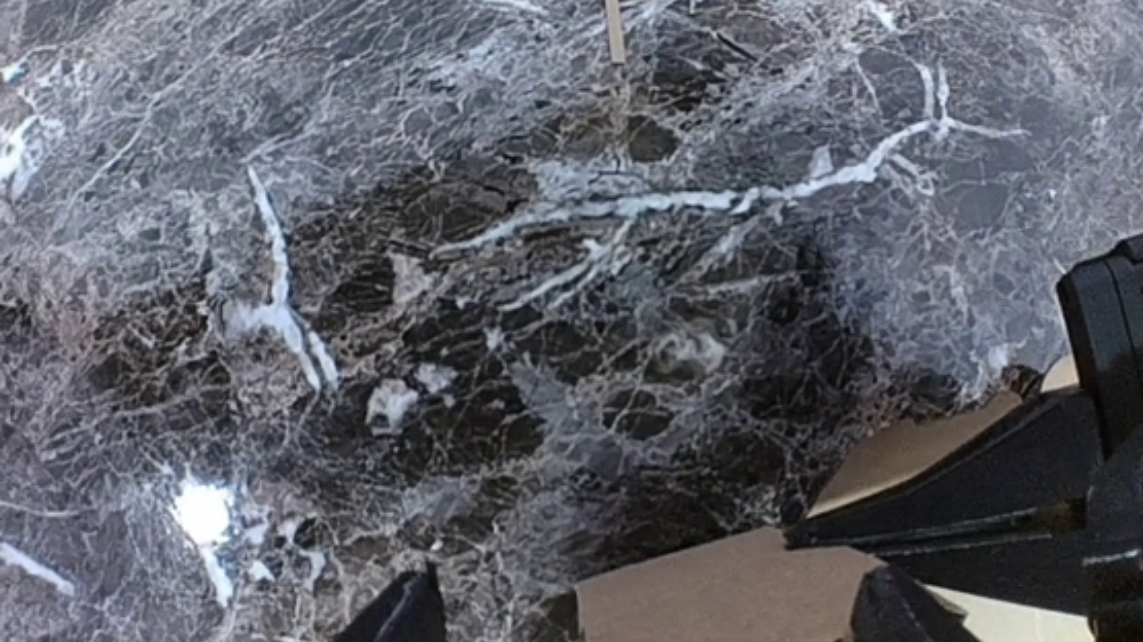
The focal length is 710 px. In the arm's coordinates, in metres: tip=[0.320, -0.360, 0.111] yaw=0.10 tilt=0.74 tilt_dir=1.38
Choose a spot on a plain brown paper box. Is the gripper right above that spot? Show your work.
Plain brown paper box: pixel (725, 632)
Where the gripper would land: (567, 526)
Gap right in the picture ≈ 0.022 m
Gap up in the picture ≈ -0.015 m
Picture right, in the arm's axes = (cos(yaw), sin(yaw)) = (cos(0.10), sin(0.10)) = (0.995, 0.100)
Picture up, in the arm's axes = (-sin(yaw), cos(yaw)) = (-0.100, 0.995)
Move = gap right × picture right + gap up × picture up = 0.022 × (0.995, 0.100) + (-0.015) × (-0.100, 0.995) = (0.023, -0.013) m
Goal = tip + move = (0.320, -0.360) + (0.023, -0.013) = (0.343, -0.373) m
Distance to move = √(0.023² + (-0.013)²) = 0.026 m
Lined up (within 0.02 m)? 0.026 ≥ 0.02, so no
